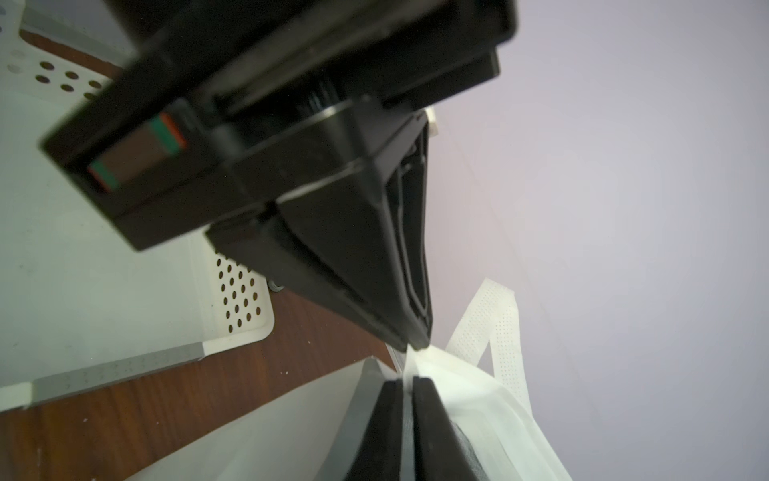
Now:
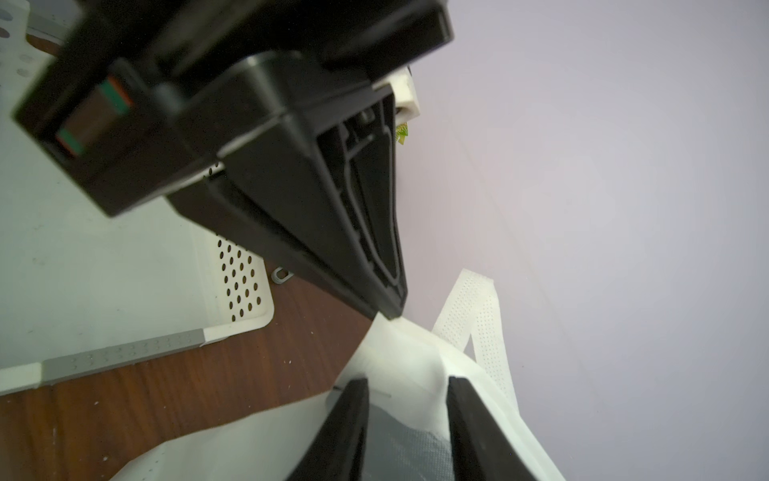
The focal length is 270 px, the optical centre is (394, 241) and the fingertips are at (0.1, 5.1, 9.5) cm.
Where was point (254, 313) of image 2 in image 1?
[254, 324]
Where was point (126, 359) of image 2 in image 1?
[122, 376]
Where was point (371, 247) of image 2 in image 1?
[409, 281]
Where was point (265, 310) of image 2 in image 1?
[265, 321]
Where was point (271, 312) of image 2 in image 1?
[271, 324]
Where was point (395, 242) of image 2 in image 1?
[423, 270]
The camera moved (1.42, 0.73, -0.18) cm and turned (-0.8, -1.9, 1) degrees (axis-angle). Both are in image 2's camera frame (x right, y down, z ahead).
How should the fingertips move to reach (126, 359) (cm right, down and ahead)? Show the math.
Match in image 1: (122, 376)
Lens distortion: small
With the camera's turn undone = (122, 376) rotated by (0.8, 1.9, -1) degrees = (143, 372)
Parallax in x = 143 − 126 = 17 px
Pixels from centre = 143 − 394 = -251 px
Depth = (focal length × move right − pixels from centre × move ahead) ÷ parallax = (270 × 1.42 − (-251) × (-0.18)) ÷ 17 = (383.4 − 45.18) ÷ 17 = 338.22 ÷ 17 = 19.9 cm
Right of the camera ≈ -19.9 cm
Down from the camera ≈ 8.2 cm
From the fingertips = (right, down, depth) − fingertips = (-19.9, 8.2, 19.9) − (0.1, 5.1, 9.5) = (-20.0, 3.1, 10.4) cm
Between the fingers? no
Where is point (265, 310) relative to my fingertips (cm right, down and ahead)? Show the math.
Match in image 1: (265, 321)
Lens distortion: small
With the camera's turn undone = (265, 321) rotated by (0.8, 1.9, -1) degrees = (278, 318)
Parallax in x = 278 − 265 = 13 px
Pixels from centre = 278 − 394 = -116 px
Depth = (focal length × move right − pixels from centre × move ahead) ÷ parallax = (270 × 1.42 − (-116) × (-0.18)) ÷ 13 = (383.4 − 20.88) ÷ 13 = 362.52 ÷ 13 = 27.9 cm
Right of the camera ≈ -13.4 cm
Down from the camera ≈ 6.6 cm
From the fingertips = (right, down, depth) − fingertips = (-13.4, 6.6, 27.9) − (0.1, 5.1, 9.5) = (-13.5, 1.5, 18.4) cm
Between the fingers? no
